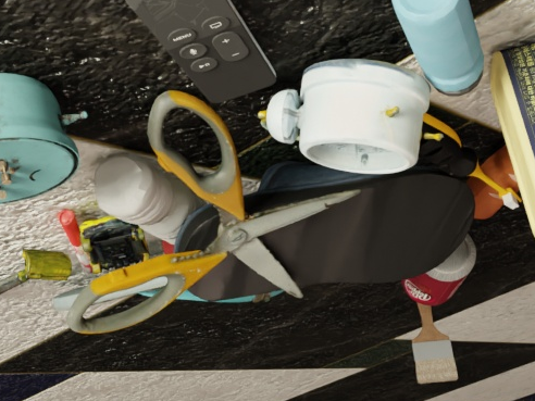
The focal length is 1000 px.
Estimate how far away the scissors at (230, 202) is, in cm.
68.0
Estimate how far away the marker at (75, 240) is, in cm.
80.5
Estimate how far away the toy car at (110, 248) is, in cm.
78.6
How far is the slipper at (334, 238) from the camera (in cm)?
79.6
